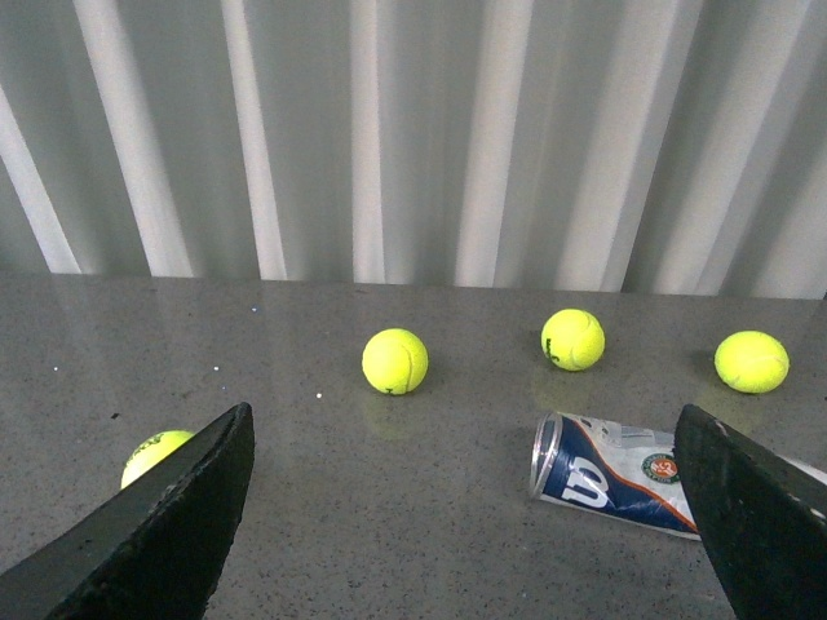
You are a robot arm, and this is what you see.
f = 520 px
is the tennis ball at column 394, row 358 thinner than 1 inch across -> No.
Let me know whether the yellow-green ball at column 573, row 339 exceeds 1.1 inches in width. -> Yes.
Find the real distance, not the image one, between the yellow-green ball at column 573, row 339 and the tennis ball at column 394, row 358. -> 7.8 inches.
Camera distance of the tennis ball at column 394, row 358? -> 19.9 inches.
